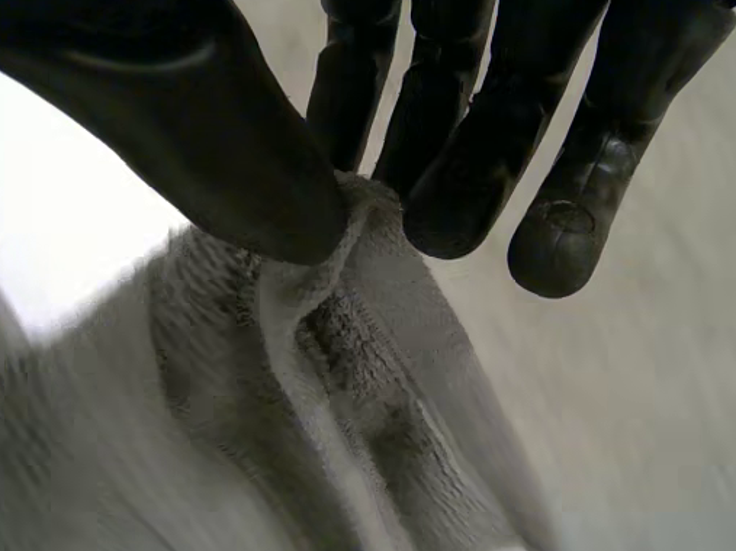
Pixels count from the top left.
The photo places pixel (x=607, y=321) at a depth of 22.7 in.
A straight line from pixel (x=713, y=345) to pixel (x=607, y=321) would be 4.0 in long.
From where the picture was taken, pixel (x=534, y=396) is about 24.3 in away.
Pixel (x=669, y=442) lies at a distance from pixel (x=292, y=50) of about 22.6 in.
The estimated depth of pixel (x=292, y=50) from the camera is 24.5 in.
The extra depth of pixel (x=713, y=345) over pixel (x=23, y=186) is 6.8 in.
